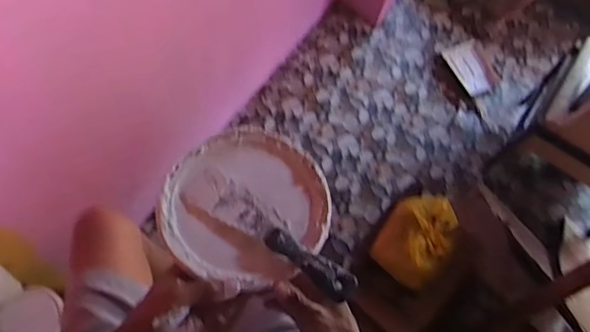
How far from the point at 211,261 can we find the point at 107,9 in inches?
69.27

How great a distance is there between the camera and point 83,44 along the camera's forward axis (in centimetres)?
197.6

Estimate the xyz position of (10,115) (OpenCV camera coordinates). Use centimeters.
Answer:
(-113.4, -20.0, 193.8)

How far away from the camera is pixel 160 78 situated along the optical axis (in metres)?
2.256

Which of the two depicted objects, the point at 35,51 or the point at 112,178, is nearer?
the point at 35,51

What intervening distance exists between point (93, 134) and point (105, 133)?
5.2cm

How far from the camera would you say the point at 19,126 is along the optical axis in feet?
6.471

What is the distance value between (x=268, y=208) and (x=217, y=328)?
0.903 ft

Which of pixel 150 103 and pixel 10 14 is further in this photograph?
pixel 150 103

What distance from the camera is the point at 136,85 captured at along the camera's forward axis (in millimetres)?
2194

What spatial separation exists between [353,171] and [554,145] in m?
1.087

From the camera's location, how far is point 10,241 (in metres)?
1.554

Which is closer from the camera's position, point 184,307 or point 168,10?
point 184,307

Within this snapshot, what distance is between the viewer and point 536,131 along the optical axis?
8.269 feet

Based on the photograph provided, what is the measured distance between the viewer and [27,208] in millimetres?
2060

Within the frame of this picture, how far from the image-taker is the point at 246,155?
56.1 centimetres

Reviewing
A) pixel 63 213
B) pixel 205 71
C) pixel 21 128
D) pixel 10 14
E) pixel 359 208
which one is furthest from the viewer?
pixel 359 208

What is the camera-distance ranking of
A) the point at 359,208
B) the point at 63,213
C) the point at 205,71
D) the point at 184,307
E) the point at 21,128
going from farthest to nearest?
the point at 359,208 > the point at 205,71 > the point at 63,213 > the point at 21,128 > the point at 184,307

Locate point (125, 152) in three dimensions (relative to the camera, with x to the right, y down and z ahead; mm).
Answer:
(-794, -65, 2279)

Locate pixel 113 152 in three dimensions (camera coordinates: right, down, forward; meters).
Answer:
(-0.834, -0.063, 2.235)

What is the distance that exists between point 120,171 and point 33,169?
14.53 inches

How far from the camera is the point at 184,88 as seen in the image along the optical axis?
2374 mm

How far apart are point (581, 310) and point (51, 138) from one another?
2.599 metres
